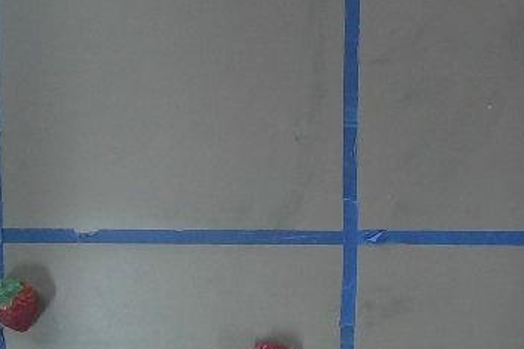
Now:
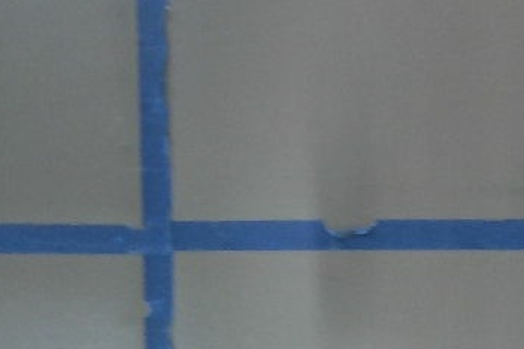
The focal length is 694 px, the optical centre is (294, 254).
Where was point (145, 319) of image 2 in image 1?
out of view
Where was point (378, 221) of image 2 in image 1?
[99, 229]
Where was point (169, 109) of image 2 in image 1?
[1, 176]
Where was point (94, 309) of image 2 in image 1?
out of view
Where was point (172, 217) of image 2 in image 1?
[2, 226]
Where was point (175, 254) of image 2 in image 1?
[4, 243]
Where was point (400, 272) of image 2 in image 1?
[110, 252]
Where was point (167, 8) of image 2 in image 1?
[0, 130]
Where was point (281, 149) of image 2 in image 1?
[53, 195]
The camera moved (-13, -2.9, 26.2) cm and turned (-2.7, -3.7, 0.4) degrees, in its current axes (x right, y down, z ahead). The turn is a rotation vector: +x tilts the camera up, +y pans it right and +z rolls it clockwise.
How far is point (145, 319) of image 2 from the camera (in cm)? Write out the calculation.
Same point in image 1: out of view, so can't triangulate
Depth by eye ~ 22.9 cm
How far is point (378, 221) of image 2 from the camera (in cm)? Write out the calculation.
Same point in image 1: (99, 229)
Lens distortion: small
With the camera's turn undone = (99, 229) rotated by (2.7, 3.7, -0.4) degrees = (146, 198)
Parallax in x = 146 - 378 = -232 px
Pixels from centre = 146 - 294 = -148 px
Depth = (focal length * move right - pixels from centre * move ahead) / parallax = (694 * (-13) - (-148) * 26.2) / (-232) = (-9022 - (-3877.6)) / (-232) = -5144.4 / (-232) = 22.2 cm
